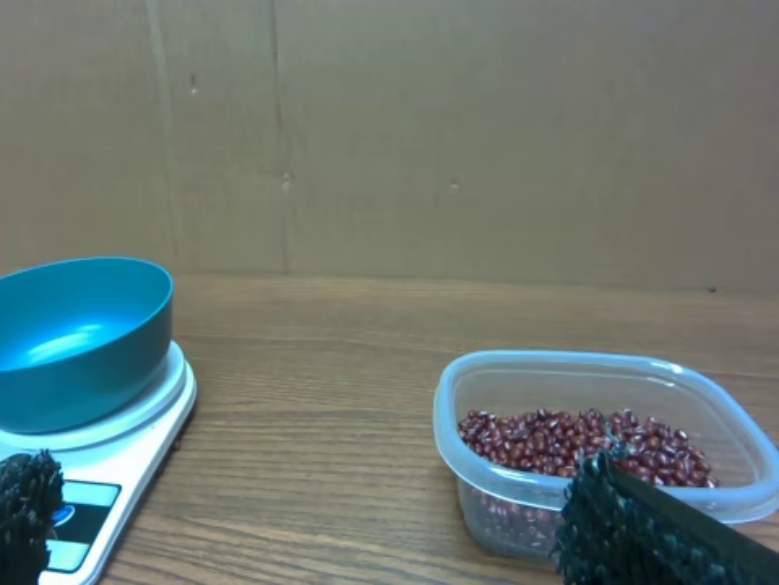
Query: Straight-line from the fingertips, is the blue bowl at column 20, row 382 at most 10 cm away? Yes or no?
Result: No
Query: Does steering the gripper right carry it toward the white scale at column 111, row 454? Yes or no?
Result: No
